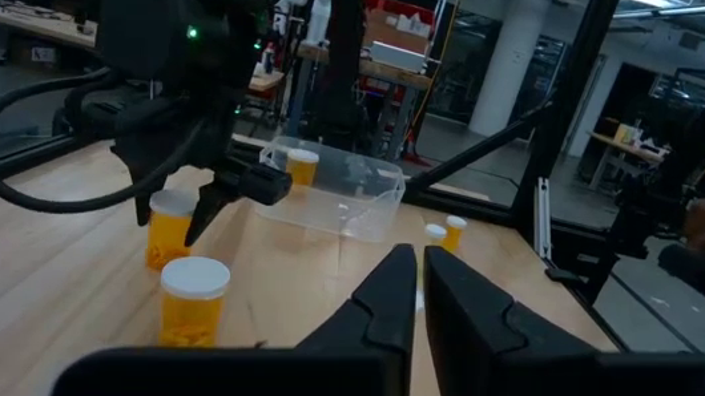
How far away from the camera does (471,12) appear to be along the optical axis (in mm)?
4857

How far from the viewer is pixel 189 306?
0.972 feet

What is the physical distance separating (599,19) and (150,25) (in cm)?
70.3

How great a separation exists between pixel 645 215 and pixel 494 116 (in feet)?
14.81

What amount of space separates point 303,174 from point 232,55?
284 mm

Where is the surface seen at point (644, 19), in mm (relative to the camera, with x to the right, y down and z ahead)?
(3307, -2030, 4593)

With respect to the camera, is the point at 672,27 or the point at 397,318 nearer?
the point at 397,318

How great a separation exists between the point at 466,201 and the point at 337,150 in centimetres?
29.1

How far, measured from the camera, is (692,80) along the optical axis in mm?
4490

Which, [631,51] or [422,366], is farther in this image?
[631,51]

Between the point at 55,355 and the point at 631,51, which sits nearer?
the point at 55,355

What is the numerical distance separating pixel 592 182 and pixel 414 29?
340.7 cm

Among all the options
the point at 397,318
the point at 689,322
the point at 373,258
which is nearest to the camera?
the point at 397,318

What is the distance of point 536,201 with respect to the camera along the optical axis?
76.4cm

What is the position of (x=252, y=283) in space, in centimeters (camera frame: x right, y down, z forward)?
(-9.5, 8.2, 42.1)

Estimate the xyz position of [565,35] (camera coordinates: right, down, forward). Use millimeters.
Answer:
(2504, -1912, 4841)

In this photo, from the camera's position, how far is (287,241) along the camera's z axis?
1.721 feet

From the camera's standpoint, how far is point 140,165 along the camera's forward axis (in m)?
0.33

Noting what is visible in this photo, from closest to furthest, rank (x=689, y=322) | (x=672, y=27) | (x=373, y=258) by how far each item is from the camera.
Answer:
1. (x=373, y=258)
2. (x=689, y=322)
3. (x=672, y=27)

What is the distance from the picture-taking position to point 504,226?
79.5cm

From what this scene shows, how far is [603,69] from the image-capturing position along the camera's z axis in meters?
4.77

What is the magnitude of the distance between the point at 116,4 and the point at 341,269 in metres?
0.33

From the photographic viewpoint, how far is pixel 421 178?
0.79 m
